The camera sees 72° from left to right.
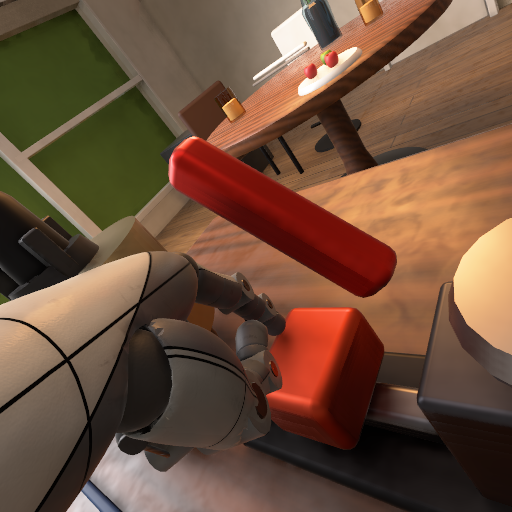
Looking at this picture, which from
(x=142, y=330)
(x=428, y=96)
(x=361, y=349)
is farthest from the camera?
(x=428, y=96)

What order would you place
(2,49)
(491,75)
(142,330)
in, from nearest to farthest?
(142,330) → (491,75) → (2,49)

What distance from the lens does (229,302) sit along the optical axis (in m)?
0.172

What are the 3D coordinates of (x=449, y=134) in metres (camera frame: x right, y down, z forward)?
(1.110, -0.697, 2.013)

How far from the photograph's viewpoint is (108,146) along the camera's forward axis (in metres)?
4.322

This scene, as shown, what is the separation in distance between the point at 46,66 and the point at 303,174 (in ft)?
10.705

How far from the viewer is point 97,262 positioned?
29.0cm

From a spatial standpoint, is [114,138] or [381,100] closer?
[381,100]

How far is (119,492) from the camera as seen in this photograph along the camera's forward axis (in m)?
0.314

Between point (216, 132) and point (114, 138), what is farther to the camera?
point (114, 138)

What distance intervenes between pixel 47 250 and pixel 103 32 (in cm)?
493.8

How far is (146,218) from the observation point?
13.830 feet

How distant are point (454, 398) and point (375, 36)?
1.518m

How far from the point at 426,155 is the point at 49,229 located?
16.44 inches

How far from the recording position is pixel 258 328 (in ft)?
0.571

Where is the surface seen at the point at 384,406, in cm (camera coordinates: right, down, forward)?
(7.2, 8.5, 19.7)

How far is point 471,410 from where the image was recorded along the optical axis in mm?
111

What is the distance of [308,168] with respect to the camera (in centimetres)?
294.2

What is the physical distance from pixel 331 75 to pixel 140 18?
442.2cm

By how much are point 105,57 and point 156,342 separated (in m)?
5.359

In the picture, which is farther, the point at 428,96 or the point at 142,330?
the point at 428,96

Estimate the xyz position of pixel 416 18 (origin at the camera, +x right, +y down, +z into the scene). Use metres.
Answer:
(0.536, -0.793, 1.172)

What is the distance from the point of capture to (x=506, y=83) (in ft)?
6.739
